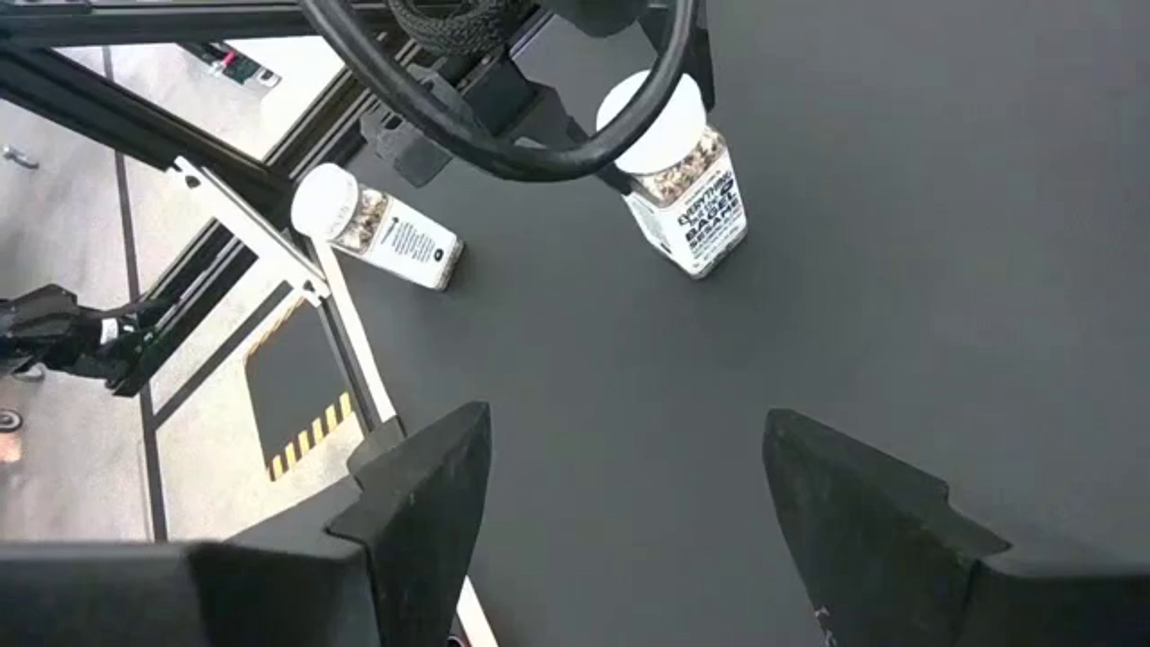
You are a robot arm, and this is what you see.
To fit around the white-lidded jar at x=345, y=214, the fingers should spread 43 millimetres.
The physical length of the white-lidded jar at x=345, y=214 comes to roughly 110 millimetres.
The picture puts the white-lidded jar at x=345, y=214 at a depth of 340 millimetres.
